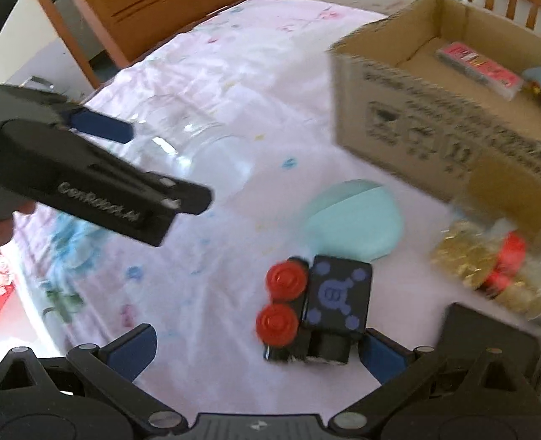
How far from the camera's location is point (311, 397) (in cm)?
13.4

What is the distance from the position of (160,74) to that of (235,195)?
21.8 cm

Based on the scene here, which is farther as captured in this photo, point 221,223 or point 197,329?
point 221,223

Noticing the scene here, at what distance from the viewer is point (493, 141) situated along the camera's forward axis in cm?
12.6

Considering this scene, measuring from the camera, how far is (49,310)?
0.584 ft

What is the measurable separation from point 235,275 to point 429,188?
0.437ft

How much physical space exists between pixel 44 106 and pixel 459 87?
0.318m

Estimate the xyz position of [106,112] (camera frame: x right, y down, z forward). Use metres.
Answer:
(-0.181, -0.126, 0.305)

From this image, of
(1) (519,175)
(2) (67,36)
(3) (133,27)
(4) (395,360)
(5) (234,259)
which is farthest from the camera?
(2) (67,36)

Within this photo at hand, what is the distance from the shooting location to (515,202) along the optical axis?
0.137 metres

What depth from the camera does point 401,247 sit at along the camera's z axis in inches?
6.74

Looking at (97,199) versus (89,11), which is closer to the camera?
(97,199)

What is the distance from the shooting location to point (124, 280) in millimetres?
185

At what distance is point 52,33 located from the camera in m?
1.056

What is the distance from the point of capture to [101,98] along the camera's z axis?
0.330 meters

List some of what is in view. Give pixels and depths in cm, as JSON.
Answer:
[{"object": "pale teal case", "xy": [353, 224], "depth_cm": 16.0}]

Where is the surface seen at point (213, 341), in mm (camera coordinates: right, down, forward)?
(-30, 64, 156)

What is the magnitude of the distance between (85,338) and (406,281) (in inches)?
7.74
